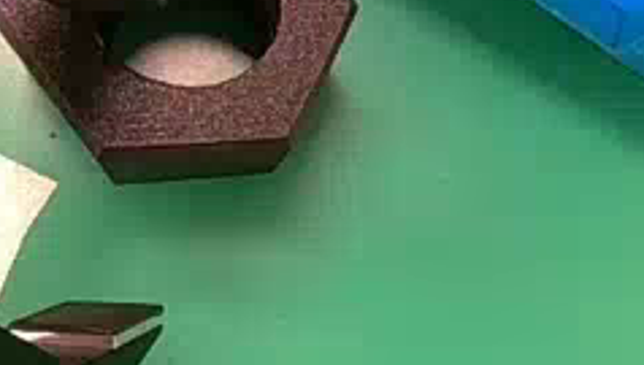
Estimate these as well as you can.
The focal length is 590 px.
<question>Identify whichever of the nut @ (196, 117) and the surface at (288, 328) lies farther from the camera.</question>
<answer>The surface at (288, 328).</answer>
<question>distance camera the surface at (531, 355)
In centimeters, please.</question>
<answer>22.6 centimeters.</answer>
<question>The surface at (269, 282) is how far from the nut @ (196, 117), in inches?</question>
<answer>2.8 inches.</answer>
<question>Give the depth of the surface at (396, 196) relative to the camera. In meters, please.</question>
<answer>0.224 meters.</answer>
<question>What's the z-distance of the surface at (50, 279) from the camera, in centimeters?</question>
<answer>19.8 centimeters.</answer>
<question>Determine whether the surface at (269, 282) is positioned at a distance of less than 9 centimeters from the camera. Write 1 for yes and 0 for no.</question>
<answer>0</answer>
